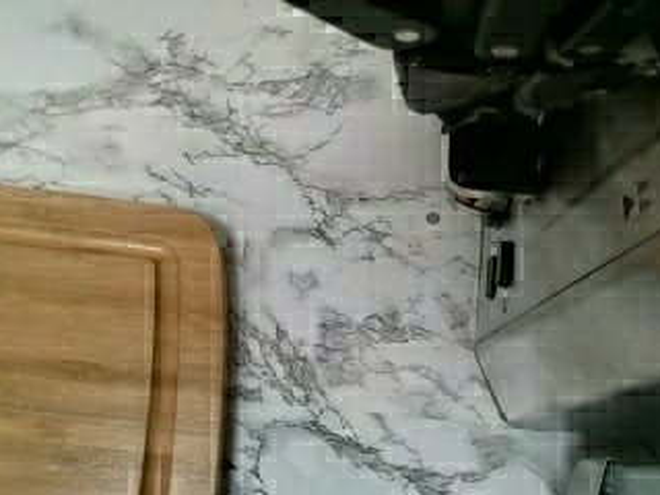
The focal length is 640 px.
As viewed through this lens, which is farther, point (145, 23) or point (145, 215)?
point (145, 23)

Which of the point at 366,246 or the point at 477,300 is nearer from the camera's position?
the point at 477,300

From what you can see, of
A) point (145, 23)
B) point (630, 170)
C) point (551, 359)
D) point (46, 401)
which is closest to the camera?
point (630, 170)

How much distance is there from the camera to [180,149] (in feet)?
0.949

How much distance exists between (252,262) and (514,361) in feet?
0.396

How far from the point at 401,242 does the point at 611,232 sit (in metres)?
0.142

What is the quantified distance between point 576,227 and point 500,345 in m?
0.064

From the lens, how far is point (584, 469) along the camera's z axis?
213 millimetres

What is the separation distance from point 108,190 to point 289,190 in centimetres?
7.8

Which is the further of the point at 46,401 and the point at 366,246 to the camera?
the point at 366,246

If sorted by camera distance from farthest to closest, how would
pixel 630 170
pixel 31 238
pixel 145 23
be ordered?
1. pixel 145 23
2. pixel 31 238
3. pixel 630 170

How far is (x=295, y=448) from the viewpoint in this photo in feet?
0.820

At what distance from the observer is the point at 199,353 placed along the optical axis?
242mm

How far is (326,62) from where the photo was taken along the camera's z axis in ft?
1.005

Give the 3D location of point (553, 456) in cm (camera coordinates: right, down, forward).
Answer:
(8.9, 8.3, 25.1)

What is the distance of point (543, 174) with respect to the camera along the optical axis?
18.6 centimetres

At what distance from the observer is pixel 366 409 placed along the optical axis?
0.255 m

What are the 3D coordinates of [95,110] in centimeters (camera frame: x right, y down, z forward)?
(-10.6, -6.2, 29.4)

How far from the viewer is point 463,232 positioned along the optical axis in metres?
0.281

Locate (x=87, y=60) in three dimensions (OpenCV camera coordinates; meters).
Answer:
(-0.113, -0.087, 0.302)

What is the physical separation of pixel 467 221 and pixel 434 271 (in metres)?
0.028

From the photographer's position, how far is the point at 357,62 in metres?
0.307

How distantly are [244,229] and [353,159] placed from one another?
2.33 inches
